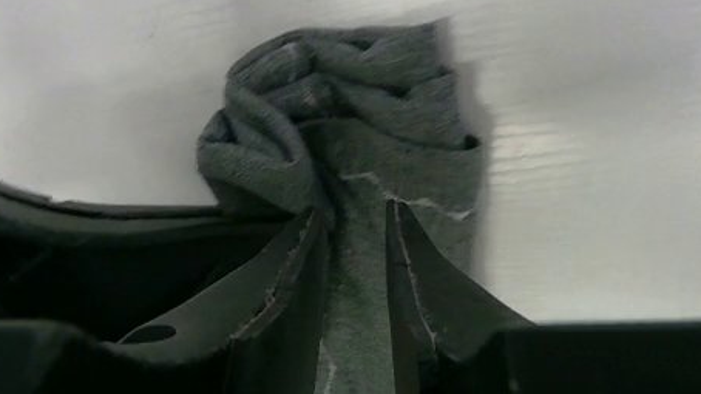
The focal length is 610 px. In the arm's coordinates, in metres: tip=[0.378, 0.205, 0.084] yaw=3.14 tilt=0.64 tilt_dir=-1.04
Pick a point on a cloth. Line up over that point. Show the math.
Cloth: pixel (337, 119)
Spot straight below the gripper: (411, 156)
Error right in the picture ≈ -0.025 m
Error up in the picture ≈ 0.010 m
Picture right, in the arm's axes = (cos(yaw), sin(yaw)) = (cos(3.14), sin(3.14)) = (-1.000, 0.002)
Picture up, in the arm's axes = (-sin(yaw), cos(yaw)) = (-0.002, -1.000)
Move = error right × picture right + error up × picture up = -0.025 × (-1.000, 0.002) + 0.010 × (-0.002, -1.000) = (0.025, -0.010) m
New position = tip + move = (0.378, 0.205) + (0.025, -0.010) = (0.403, 0.195) m
Distance to move = √(0.025² + (-0.010)²) = 0.027 m
Already lined up (within 0.02 m)? 0.027 ≥ 0.02, so no
